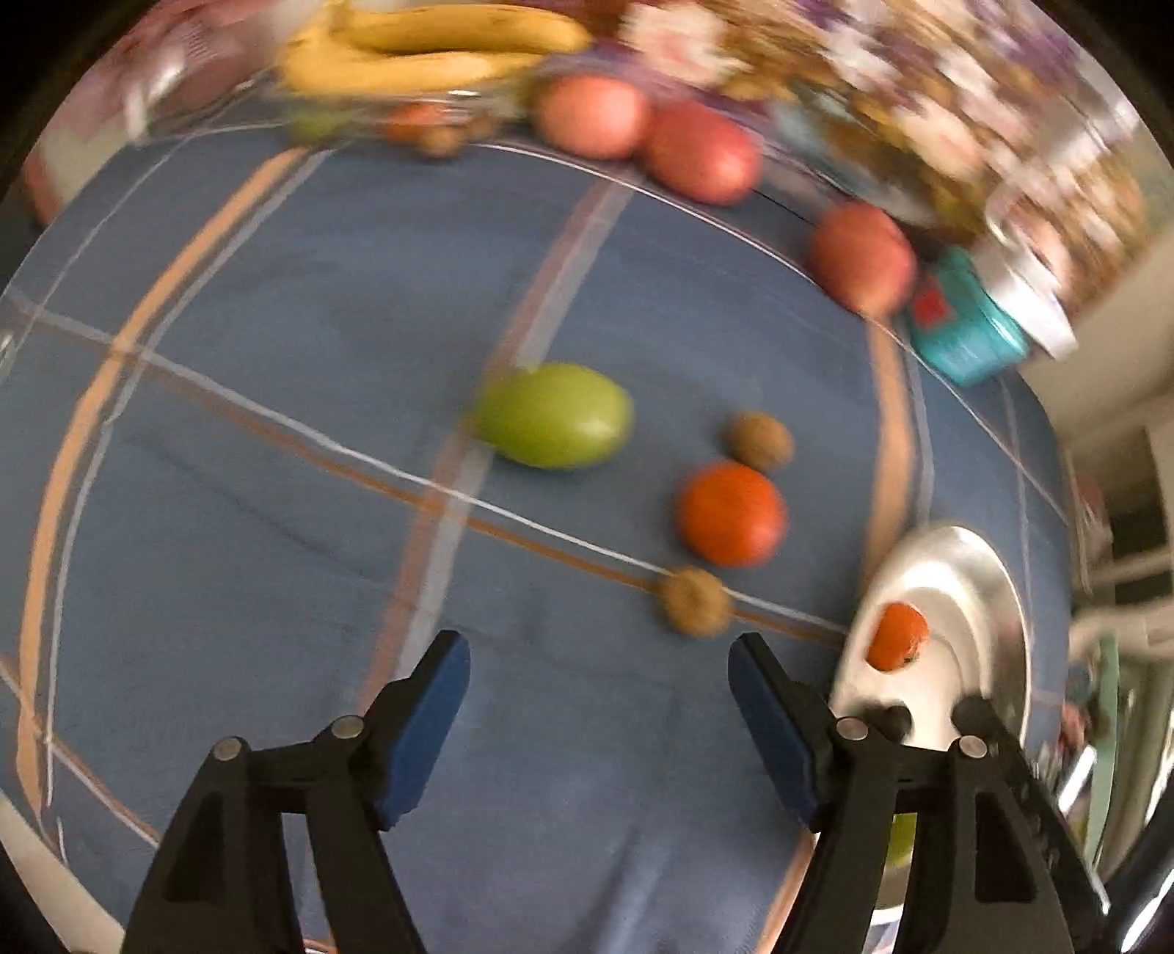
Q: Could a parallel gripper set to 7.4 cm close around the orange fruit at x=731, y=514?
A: Yep.
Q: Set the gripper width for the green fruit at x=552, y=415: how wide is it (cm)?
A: 3.6
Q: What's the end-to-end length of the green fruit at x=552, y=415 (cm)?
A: 5.6
